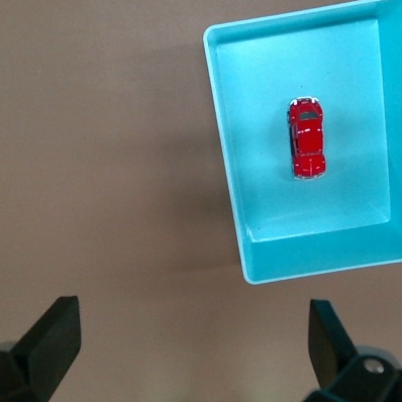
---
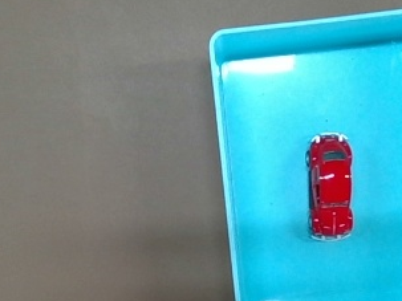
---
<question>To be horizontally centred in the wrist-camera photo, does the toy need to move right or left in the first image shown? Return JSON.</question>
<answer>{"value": "left"}</answer>
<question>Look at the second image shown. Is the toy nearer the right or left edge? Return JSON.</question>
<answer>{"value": "right"}</answer>
